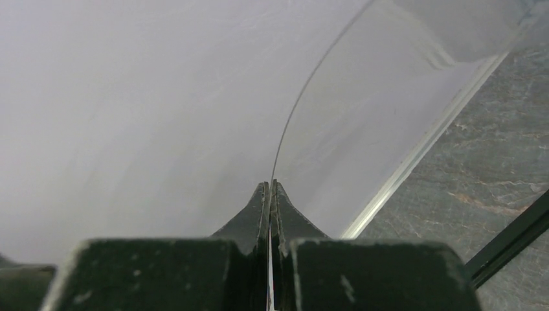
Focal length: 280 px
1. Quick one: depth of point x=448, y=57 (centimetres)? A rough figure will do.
About 50 cm from the camera.
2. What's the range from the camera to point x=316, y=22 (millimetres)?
Close to 445 mm.
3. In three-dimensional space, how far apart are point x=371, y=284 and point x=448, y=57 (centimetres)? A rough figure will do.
That's roughly 59 cm.
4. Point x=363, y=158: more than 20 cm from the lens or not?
Yes.
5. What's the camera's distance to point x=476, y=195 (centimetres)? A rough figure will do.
The camera is 38 cm from point x=476, y=195.
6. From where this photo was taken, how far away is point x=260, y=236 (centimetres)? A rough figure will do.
Depth: 8 cm.
